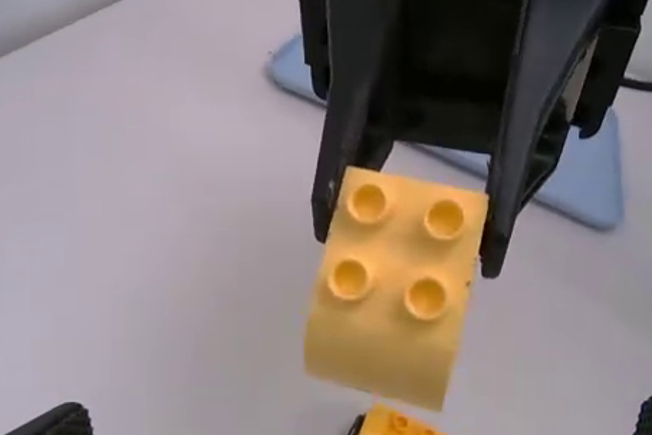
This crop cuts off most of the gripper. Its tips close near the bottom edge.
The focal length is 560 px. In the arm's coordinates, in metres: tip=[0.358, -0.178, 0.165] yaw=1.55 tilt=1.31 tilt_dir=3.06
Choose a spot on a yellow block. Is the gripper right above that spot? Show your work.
Yellow block: at (398, 286)
Spot straight below the gripper: below the picture
Offset right in the picture ≈ 0.005 m
Offset up in the picture ≈ 0.028 m
Picture right, in the arm's axes = (cos(yaw), sin(yaw)) = (cos(1.55), sin(1.55)) = (0.021, 1.000)
Picture up, in the arm's axes = (-sin(yaw), cos(yaw)) = (-1.000, 0.021)
Move = offset right × picture right + offset up × picture up = 0.005 × (0.021, 1.000) + 0.028 × (-1.000, 0.021) = (-0.028, 0.006) m
New position = tip + move = (0.358, -0.178) + (-0.028, 0.006) = (0.330, -0.172) m
Length of the move = √((-0.028)² + 0.006²) = 0.029 m
Lined up (within 0.02 m)? 0.029 ≥ 0.02, so no
